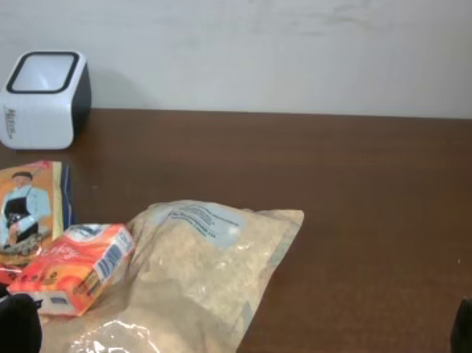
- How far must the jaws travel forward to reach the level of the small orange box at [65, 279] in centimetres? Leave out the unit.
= 14.4
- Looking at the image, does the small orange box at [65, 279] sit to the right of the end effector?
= No.
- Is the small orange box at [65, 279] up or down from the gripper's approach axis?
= down
